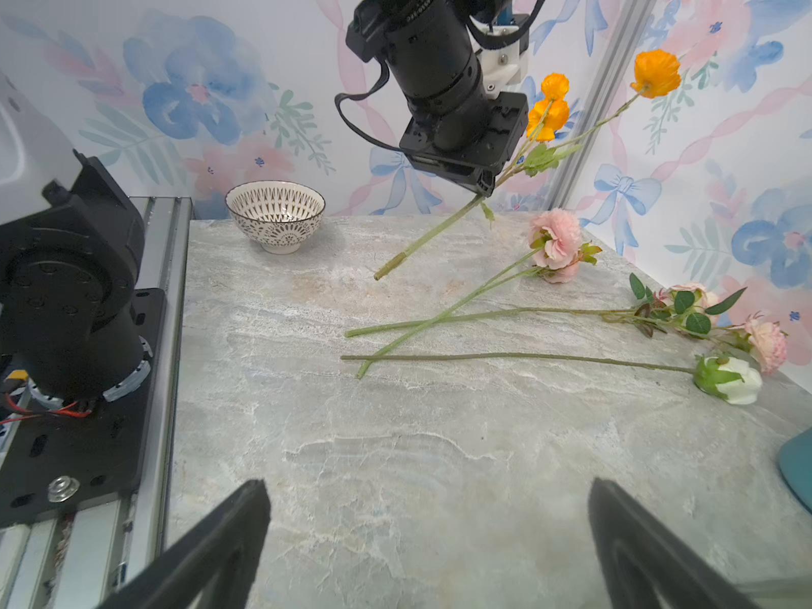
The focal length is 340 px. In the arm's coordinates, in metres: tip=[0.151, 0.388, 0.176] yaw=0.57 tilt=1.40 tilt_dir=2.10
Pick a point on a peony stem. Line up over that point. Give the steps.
Peony stem: at (521, 309)
Spot straight below the gripper: below the picture
Offset right in the picture ≈ 0.160 m
Offset up in the picture ≈ 0.313 m
Picture right, in the arm's axes = (cos(yaw), sin(yaw)) = (cos(0.57), sin(0.57)) = (0.842, 0.540)
Picture up, in the arm's axes = (-sin(yaw), cos(yaw)) = (-0.540, 0.842)
Move = offset right · picture right + offset up · picture up = 0.160 · (0.842, 0.540) + 0.313 · (-0.540, 0.842) = (-0.034, 0.350) m
Goal = tip + move = (0.151, 0.388) + (-0.034, 0.350) = (0.117, 0.738) m
Distance to move = √((-0.034)² + 0.350²) = 0.352 m
Lined up already (within 0.02 m)? 0.352 ≥ 0.02, so no
